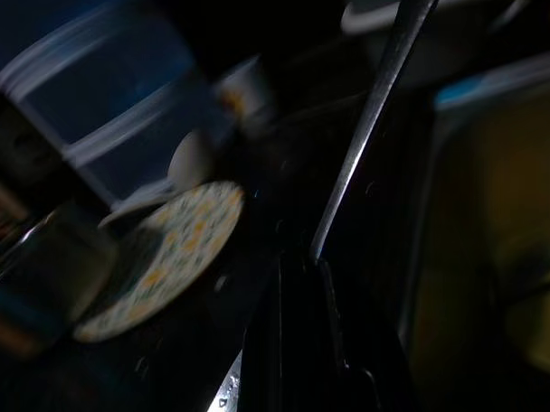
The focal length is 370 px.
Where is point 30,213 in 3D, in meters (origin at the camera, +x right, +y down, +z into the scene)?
(-0.454, 0.014, 0.679)

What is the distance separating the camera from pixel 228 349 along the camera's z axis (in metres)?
0.204

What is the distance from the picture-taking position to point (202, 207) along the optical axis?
386 millimetres

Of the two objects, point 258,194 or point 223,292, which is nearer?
point 223,292

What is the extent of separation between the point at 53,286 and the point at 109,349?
0.252 ft

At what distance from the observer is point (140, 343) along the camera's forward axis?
253 millimetres

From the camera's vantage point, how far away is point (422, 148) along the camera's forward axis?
0.301 metres

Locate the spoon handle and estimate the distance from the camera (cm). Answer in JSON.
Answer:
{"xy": [369, 113], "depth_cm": 8.9}

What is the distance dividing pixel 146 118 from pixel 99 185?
13.4 centimetres

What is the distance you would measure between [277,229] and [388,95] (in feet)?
0.657

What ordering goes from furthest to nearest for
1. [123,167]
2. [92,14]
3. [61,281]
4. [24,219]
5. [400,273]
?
1. [24,219]
2. [123,167]
3. [92,14]
4. [61,281]
5. [400,273]

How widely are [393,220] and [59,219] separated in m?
0.273

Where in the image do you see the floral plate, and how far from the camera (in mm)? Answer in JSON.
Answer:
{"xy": [161, 259], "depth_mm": 340}

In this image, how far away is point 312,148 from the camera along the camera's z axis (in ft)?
1.209

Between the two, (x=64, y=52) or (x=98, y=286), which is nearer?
(x=98, y=286)

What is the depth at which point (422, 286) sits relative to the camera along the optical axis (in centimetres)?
22.4

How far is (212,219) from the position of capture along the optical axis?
0.352 m

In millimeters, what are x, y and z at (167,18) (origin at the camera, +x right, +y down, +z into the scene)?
(-148, -258, 496)

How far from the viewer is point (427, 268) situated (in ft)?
0.772
